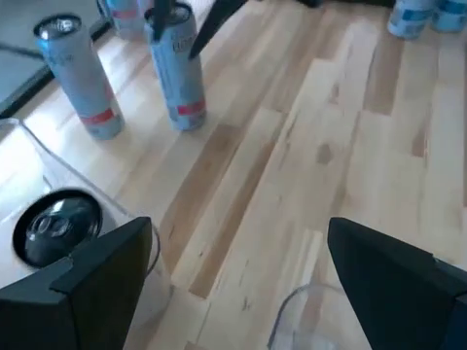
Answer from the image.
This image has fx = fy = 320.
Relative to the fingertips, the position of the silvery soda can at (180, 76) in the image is higher.
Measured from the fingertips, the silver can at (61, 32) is 13.5 inches away.
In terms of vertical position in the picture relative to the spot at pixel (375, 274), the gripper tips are further up.
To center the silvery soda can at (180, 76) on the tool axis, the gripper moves 2.1 inches to the left and 1.6 inches up.
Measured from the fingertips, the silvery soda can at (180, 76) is 12.0 inches away.
